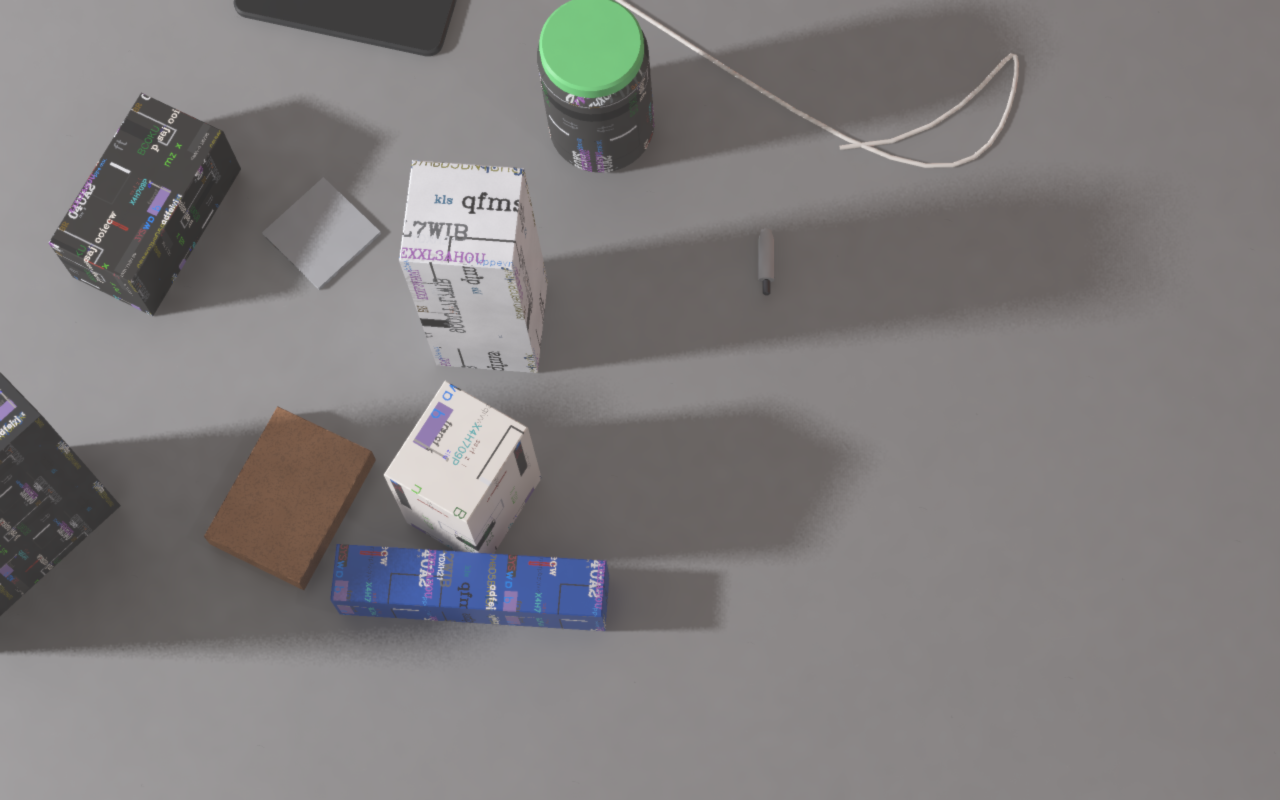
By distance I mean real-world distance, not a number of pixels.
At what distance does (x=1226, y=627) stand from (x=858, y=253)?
0.366 metres

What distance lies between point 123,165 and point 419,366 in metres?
0.251

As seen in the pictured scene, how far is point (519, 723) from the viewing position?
1.714 meters

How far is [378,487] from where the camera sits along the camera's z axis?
69.64 inches

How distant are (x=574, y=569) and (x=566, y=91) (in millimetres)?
324

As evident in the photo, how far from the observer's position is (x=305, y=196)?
1.834 meters

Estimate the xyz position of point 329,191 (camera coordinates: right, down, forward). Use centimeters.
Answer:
(-22.5, -15.1, 183.4)

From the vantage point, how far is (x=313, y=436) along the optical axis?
1.758 m

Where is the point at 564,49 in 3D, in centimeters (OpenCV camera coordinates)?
(-5.1, -23.7, 171.2)

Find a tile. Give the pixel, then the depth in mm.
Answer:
(321, 233), 1824 mm

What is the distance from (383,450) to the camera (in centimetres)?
177.7

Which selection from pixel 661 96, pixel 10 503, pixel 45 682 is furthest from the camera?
pixel 661 96

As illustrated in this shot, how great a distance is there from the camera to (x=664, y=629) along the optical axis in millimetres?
1730

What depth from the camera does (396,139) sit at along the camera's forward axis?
1.850 meters

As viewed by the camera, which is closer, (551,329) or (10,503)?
(10,503)

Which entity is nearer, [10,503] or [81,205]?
[10,503]

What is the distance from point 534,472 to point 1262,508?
1.645 ft

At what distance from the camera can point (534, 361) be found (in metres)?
1.765

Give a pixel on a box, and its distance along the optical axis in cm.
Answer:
[464,472], 164.3 cm
